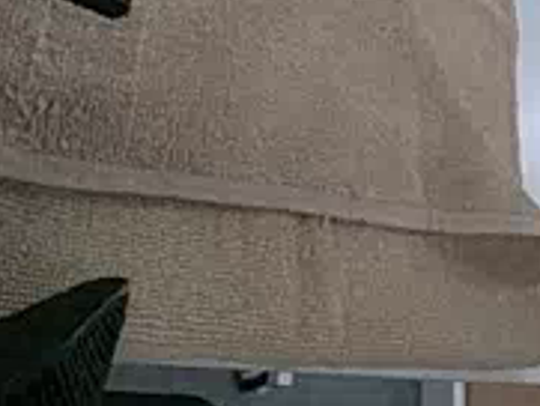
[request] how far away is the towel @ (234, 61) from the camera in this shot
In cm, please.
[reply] 26.1 centimetres
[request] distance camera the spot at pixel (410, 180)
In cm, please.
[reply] 30.5 centimetres
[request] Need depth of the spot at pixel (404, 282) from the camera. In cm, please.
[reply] 29.9 centimetres
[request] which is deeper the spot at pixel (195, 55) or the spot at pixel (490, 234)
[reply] the spot at pixel (490, 234)
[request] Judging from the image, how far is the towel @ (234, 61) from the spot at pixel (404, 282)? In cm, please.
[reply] 12.7 centimetres
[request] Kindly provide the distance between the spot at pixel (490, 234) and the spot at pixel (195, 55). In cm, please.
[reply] 17.0 centimetres
